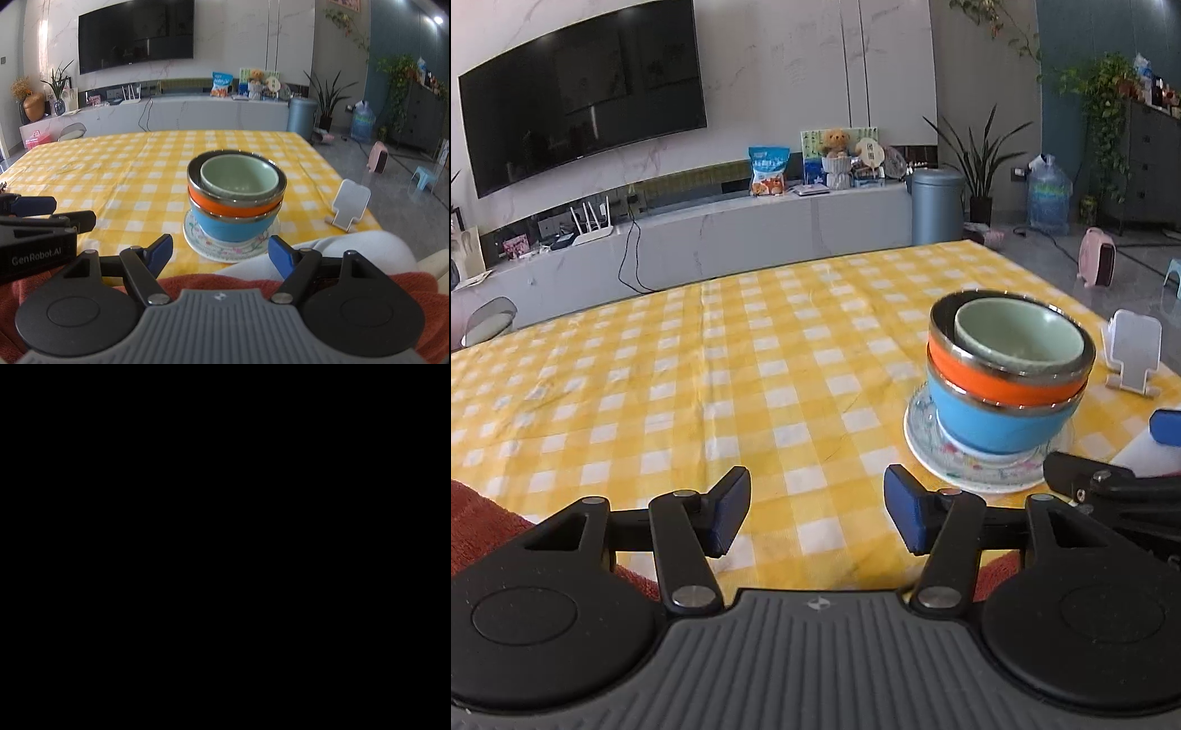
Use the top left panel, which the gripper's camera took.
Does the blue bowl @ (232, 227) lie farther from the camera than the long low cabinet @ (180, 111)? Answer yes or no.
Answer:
No
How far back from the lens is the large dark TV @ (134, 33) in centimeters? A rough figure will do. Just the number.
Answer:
145
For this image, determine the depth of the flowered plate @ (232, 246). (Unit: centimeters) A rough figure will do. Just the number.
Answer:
29
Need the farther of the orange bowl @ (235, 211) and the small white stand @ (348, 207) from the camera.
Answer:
small white stand
